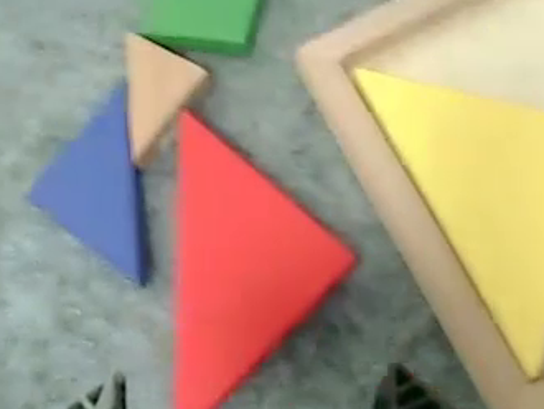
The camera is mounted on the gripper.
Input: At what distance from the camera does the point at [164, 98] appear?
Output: 22.2 centimetres
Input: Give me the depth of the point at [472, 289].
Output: 19.2 centimetres
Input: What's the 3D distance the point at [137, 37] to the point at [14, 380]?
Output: 11.0 centimetres
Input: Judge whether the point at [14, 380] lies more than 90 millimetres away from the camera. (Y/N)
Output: Y
